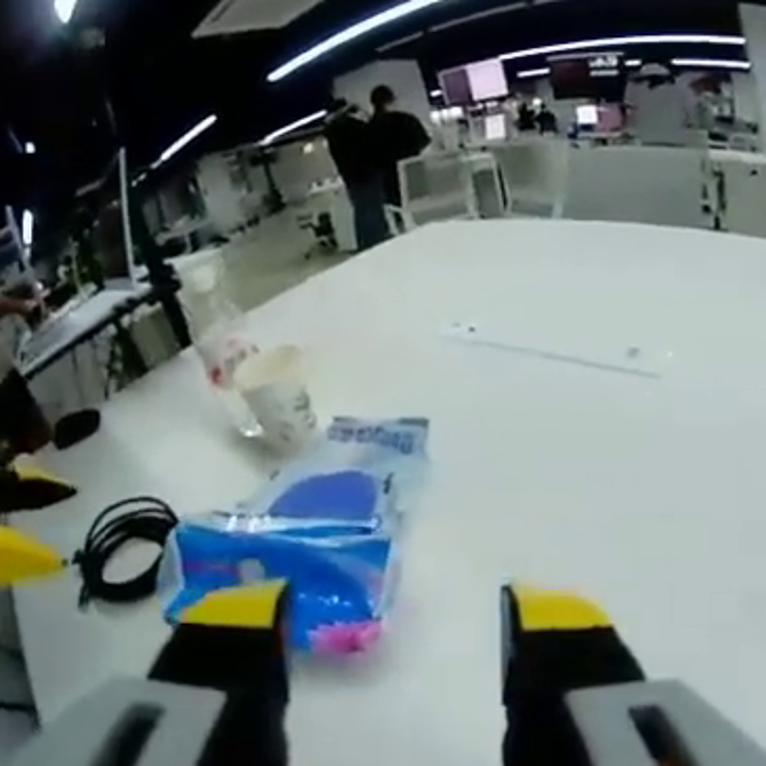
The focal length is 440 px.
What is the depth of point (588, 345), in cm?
43.7
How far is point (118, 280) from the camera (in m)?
0.704
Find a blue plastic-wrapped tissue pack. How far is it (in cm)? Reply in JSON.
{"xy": [269, 544], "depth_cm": 24.3}
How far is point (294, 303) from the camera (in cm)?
81.6
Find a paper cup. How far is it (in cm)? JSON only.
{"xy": [269, 378], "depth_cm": 36.8}
